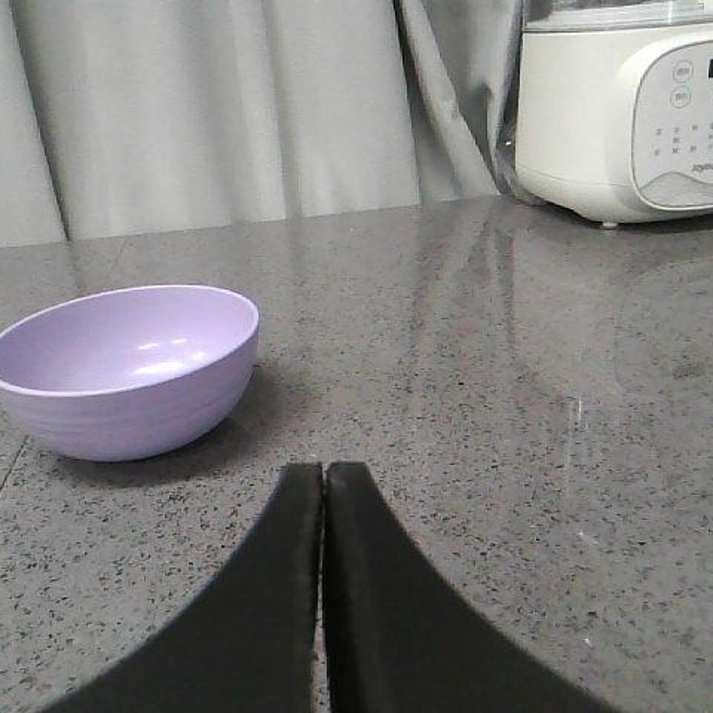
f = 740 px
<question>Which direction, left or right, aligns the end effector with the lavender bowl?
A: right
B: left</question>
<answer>B</answer>
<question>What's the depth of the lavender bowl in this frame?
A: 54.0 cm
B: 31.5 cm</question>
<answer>B</answer>
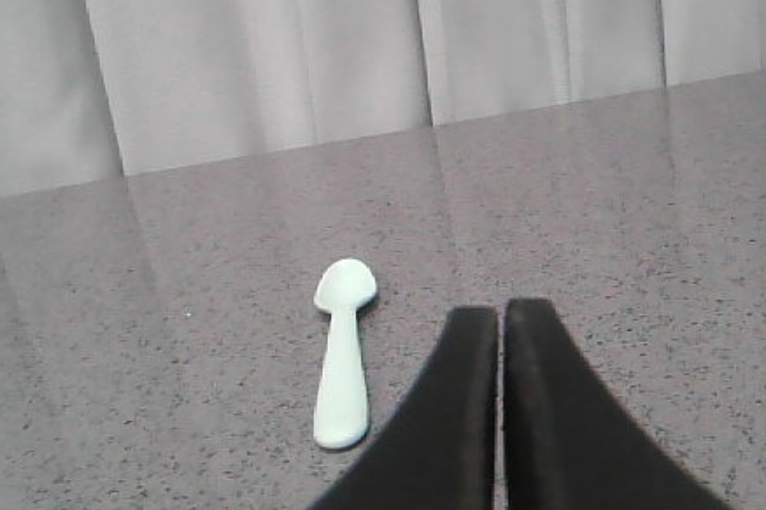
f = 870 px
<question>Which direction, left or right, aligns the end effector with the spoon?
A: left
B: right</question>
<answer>A</answer>
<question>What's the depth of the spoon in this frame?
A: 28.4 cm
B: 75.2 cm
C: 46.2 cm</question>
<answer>C</answer>
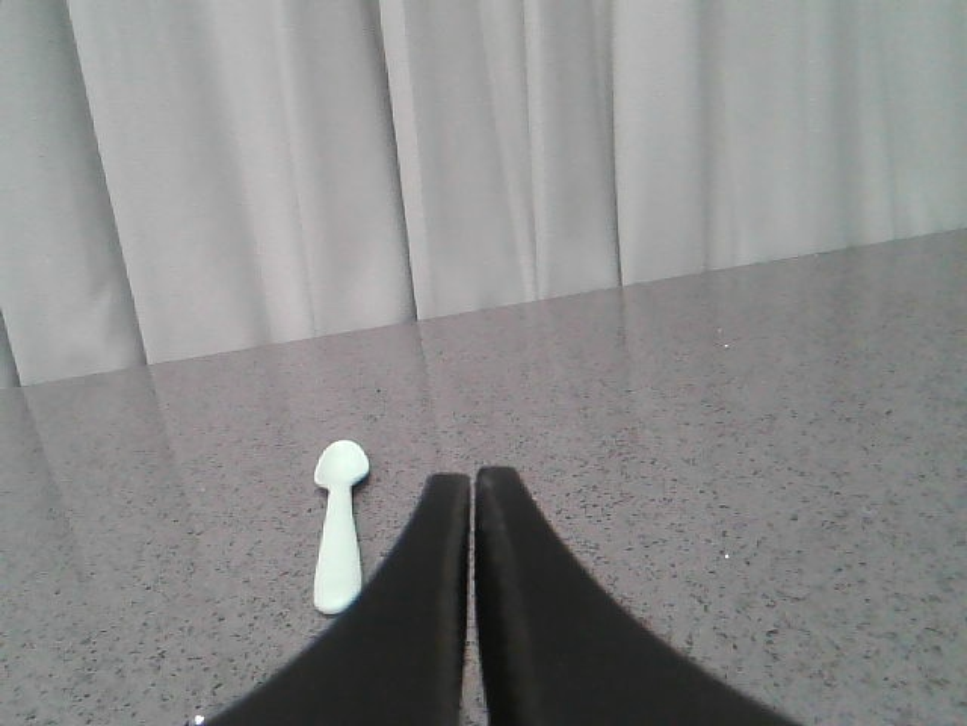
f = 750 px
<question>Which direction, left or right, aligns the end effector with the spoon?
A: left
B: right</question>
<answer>A</answer>
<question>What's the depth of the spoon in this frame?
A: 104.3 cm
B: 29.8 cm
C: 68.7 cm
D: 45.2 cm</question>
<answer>D</answer>
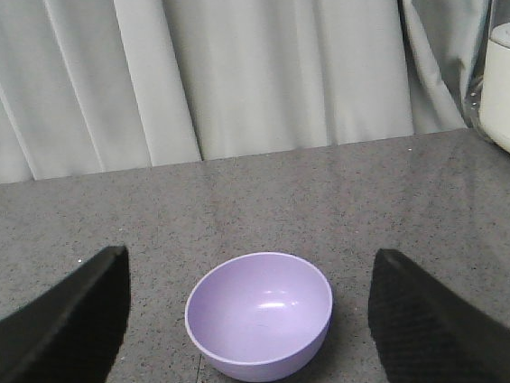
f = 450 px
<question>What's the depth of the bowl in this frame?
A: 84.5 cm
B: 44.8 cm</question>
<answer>B</answer>
